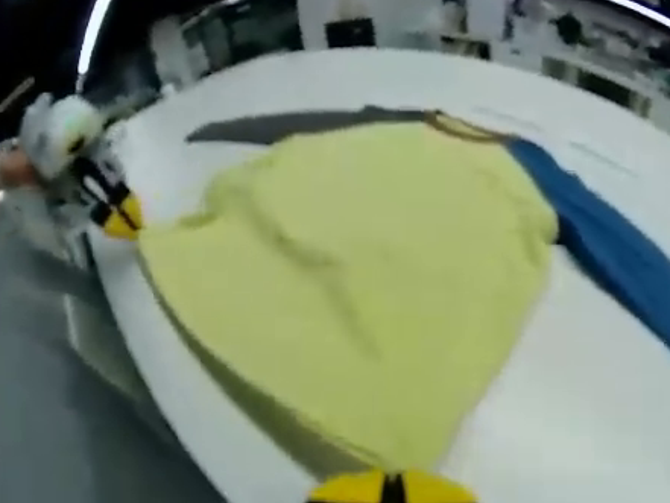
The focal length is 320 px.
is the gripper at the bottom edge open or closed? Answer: looks closed, or nearly so
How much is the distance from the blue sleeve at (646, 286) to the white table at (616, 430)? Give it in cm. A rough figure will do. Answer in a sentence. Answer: Measured in 3D, the distance from the blue sleeve at (646, 286) to the white table at (616, 430) is 15cm.
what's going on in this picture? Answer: a yellow-green shirt with a blue sleeve and a dark sleeve is spread out on a white table, with a yellow-tipped gripper at its left edge and another at the bottom of the view.
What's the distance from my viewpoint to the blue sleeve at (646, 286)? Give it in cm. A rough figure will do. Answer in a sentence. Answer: The blue sleeve at (646, 286) has a depth from the camera of 17cm.
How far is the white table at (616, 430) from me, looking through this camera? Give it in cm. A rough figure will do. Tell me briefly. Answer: The white table at (616, 430) is at a depth of 11cm.
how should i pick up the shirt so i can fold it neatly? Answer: pinch its edges, lift gently, keep it flat
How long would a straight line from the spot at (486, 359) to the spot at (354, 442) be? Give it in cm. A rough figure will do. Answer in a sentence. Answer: As the crow flies, the spot at (486, 359) to the spot at (354, 442) is 9cm.
